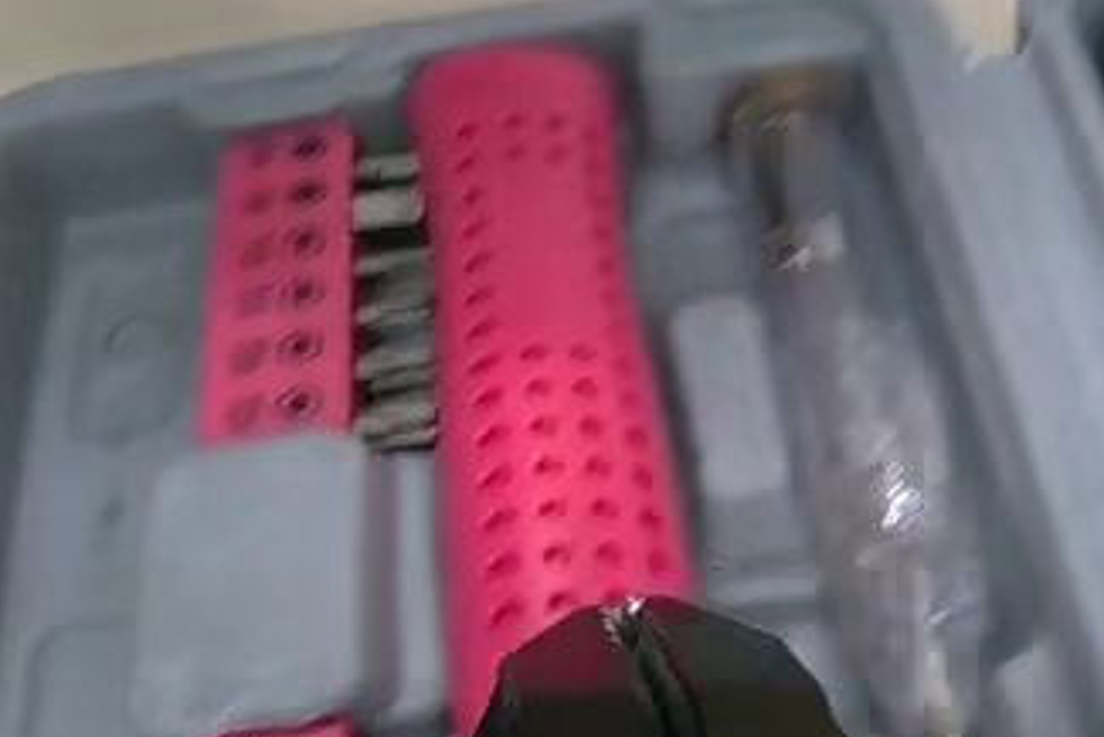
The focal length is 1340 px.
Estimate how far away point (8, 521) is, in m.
0.149
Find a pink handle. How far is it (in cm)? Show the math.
Pixel: (541, 382)
Edge pixels: (440, 398), (657, 384)
Size in the image = sqrt((657 - 440)**2 + (398 - 384)**2) = 217 px
Actual size ~ 2.2 cm
Depth = focal length * actual size / size in the image = 1340 * 2.2 / 217 = 13.6 cm
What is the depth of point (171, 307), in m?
0.166
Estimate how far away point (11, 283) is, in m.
0.158
